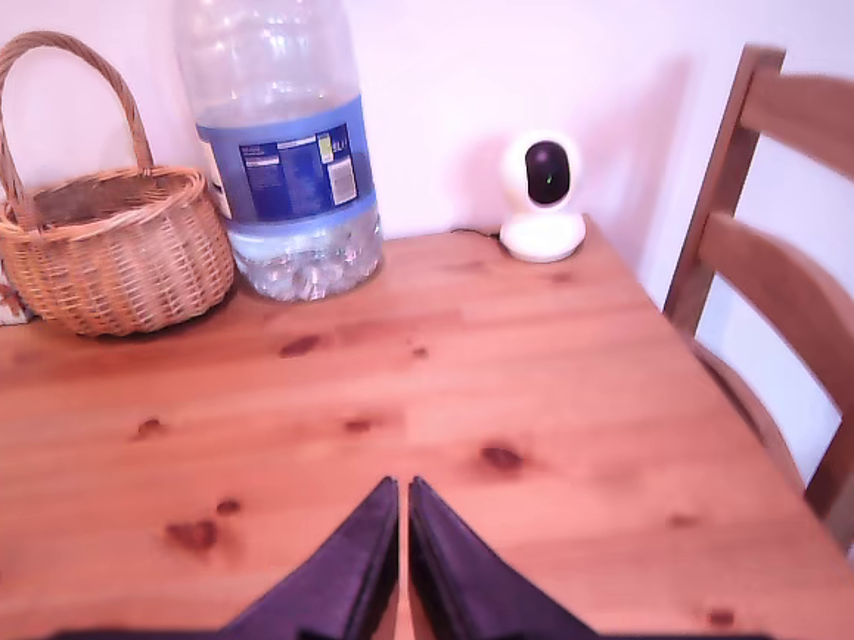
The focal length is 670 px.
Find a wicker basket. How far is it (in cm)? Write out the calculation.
Position in the image: (118, 251)
Edge pixels: (29, 33), (146, 331)
Apparent size = sqrt((146 - 29)^2 + (331 - 33)^2) = 320 px
True size: about 27.8 cm
Depth = focal length * true size / apparent size = 670 * 27.8 / 320 = 58.2 cm
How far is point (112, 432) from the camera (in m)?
0.525
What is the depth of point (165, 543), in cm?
41.5
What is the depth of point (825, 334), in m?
0.487
